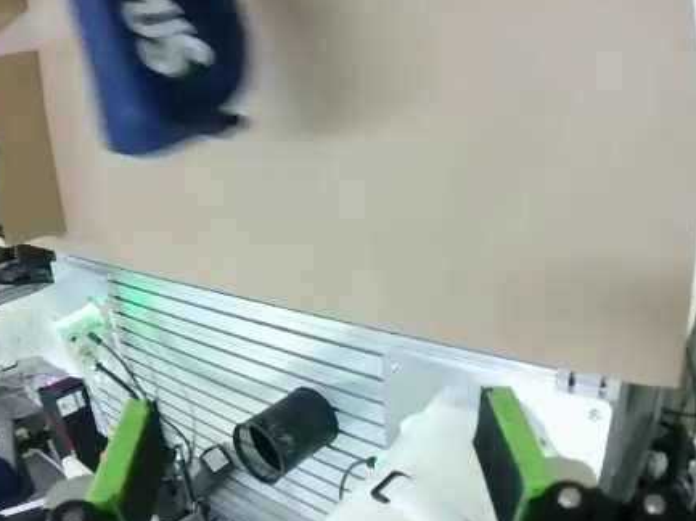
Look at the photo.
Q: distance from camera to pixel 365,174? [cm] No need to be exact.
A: 37
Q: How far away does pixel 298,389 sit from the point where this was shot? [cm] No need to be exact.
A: 69
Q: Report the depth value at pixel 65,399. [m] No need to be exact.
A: 2.22
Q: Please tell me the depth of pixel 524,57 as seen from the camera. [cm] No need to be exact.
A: 29
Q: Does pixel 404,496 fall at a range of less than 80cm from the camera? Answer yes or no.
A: Yes.
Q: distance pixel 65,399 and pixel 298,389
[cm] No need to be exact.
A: 196
